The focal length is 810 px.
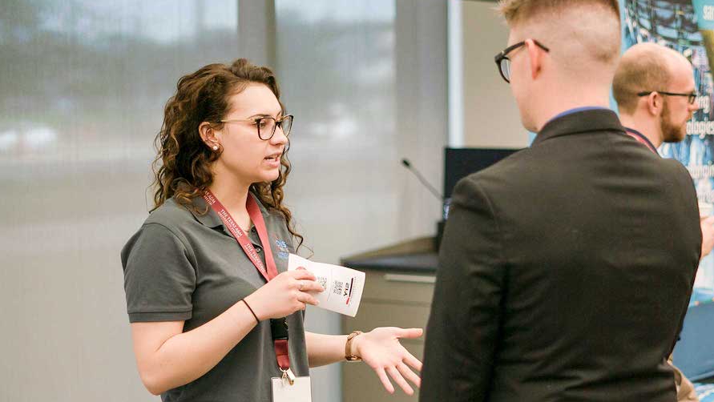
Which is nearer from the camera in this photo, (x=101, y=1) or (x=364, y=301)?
(x=101, y=1)

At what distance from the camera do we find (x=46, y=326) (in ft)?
9.80

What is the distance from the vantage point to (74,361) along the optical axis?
3.06m

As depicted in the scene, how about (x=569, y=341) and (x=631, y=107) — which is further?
(x=631, y=107)

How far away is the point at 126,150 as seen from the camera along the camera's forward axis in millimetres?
3201

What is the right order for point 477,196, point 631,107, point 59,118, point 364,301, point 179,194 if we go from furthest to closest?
point 364,301 → point 59,118 → point 631,107 → point 179,194 → point 477,196

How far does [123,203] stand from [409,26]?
2034 millimetres

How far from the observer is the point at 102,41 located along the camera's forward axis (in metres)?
3.09

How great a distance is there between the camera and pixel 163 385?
167 cm

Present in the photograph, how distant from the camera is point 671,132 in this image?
2.48 metres

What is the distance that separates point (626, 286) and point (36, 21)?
240 cm

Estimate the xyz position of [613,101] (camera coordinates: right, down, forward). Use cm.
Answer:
(96, -37, 302)

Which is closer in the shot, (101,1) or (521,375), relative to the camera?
(521,375)

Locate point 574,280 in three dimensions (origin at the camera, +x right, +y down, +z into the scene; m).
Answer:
(0.32, 0.12, 1.20)

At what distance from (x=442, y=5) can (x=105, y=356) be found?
2.74 m

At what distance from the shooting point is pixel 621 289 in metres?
1.23

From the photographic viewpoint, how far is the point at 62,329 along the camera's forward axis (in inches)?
119

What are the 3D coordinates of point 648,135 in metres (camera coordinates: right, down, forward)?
(0.89, -0.20, 2.48)

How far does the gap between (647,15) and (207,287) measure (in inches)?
87.2

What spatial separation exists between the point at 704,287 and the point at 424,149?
1.76 m

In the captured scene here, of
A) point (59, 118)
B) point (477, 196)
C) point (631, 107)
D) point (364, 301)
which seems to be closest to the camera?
point (477, 196)

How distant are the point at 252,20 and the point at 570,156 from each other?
268 centimetres

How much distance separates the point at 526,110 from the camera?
4.32 feet
